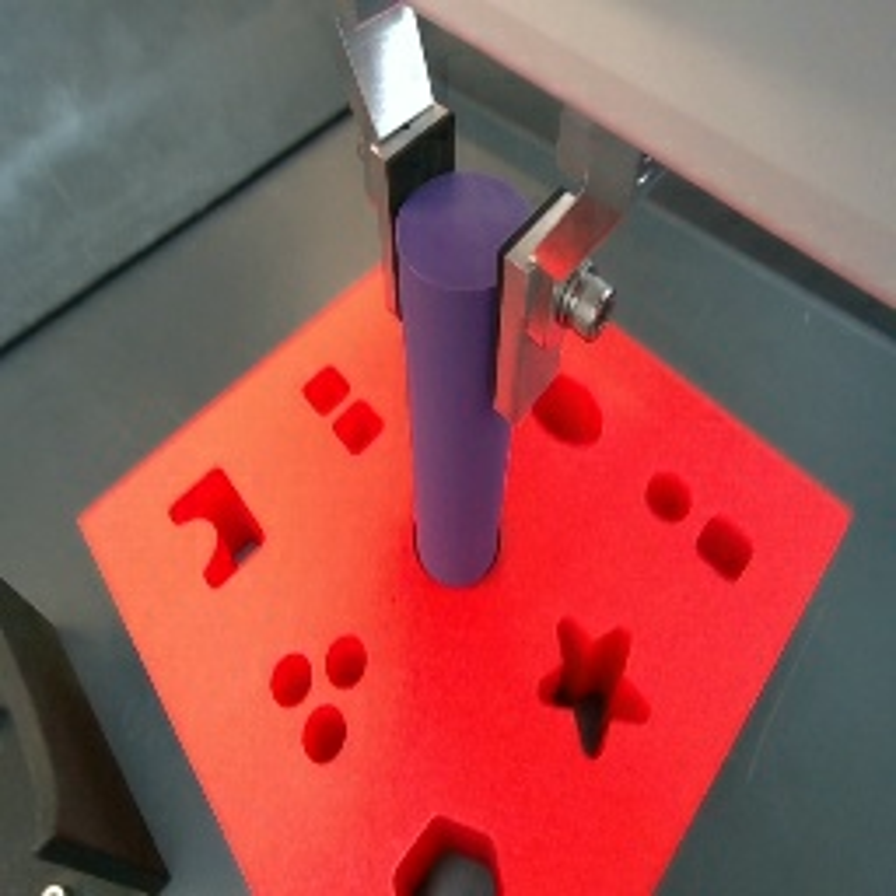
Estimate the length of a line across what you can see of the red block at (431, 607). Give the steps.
Actual size ≈ 24.7 cm
Edge pixels: (150, 458), (718, 761)
Size in pixels = √((718 - 150)² + (761 - 458)²) = 644 px
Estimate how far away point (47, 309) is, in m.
0.38
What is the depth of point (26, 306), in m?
0.37
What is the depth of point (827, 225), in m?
0.07
